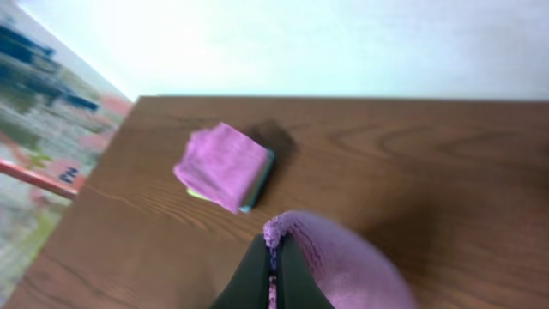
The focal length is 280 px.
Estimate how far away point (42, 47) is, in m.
0.932
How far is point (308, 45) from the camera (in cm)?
57.2
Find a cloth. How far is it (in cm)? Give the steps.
Position in the image: (221, 164)
Endpoints: (202, 195), (238, 132)
Span in pixels = √((238 − 202)² + (195 − 132)²) = 73 px
True span ≈ 13.5 cm
Distance from the camera = focal length × true span ÷ span in pixels = 280 × 13.5 ÷ 73 = 51.8 cm
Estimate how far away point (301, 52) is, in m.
0.594
